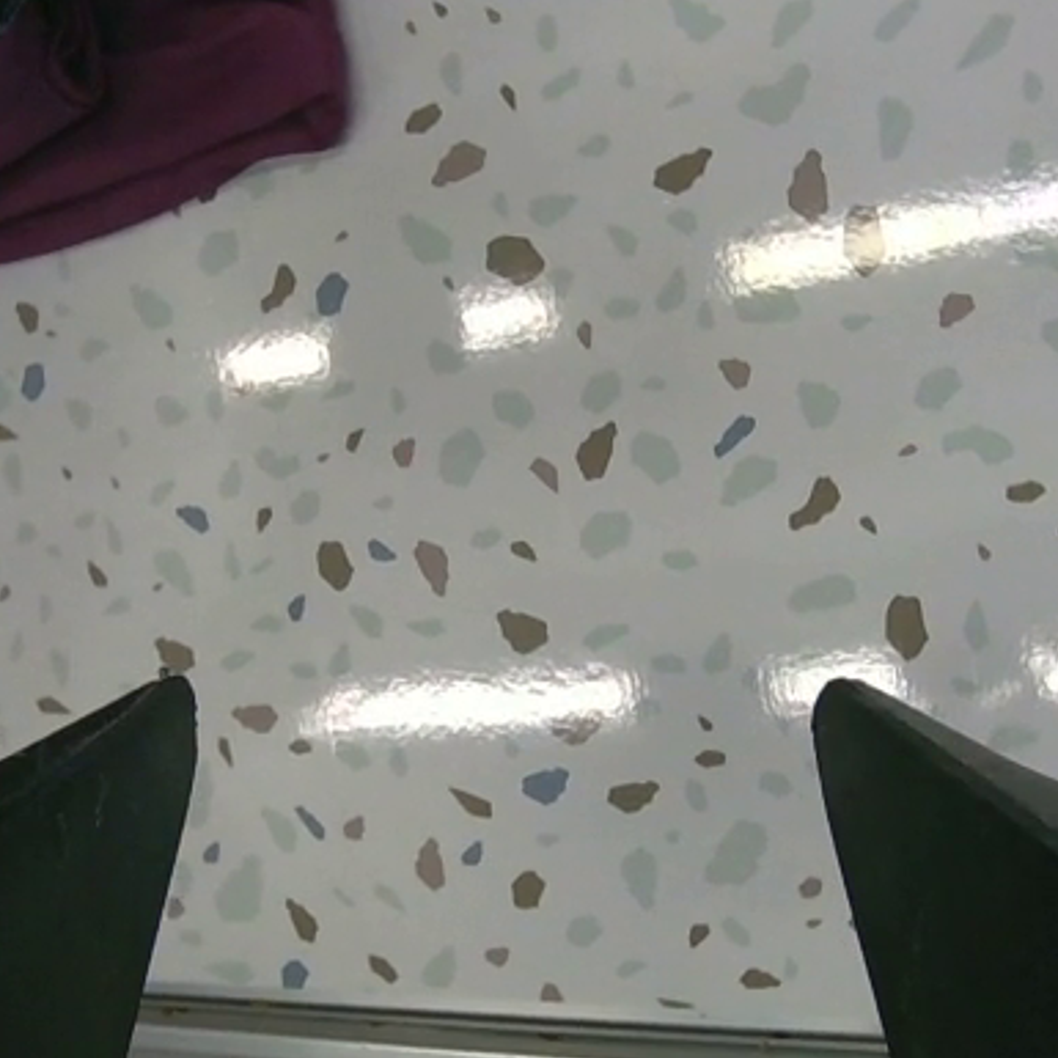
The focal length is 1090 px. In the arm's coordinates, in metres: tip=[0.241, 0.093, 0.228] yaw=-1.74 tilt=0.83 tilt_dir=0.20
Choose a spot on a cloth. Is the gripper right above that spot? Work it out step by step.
Cloth: at (177, 61)
Going straight down, the gripper lands at: (758, 559)
Offset right in the picture ≈ -0.195 m
Offset up in the picture ≈ 0.168 m
Picture right, in the arm's axes = (cos(yaw), sin(yaw)) = (cos(-1.74), sin(-1.74)) = (-0.168, -0.986)
Picture up, in the arm's axes = (-sin(yaw), cos(yaw)) = (0.986, -0.168)
Move = offset right × picture right + offset up × picture up = -0.195 × (-0.168, -0.986) + 0.168 × (0.986, -0.168) = (0.198, 0.164) m
New position = tip + move = (0.241, 0.093) + (0.198, 0.164) = (0.439, 0.257) m
Distance to move = √(0.198² + 0.164²) = 0.257 m
Lined up (within 0.02 m)? 0.257 ≥ 0.02, so no
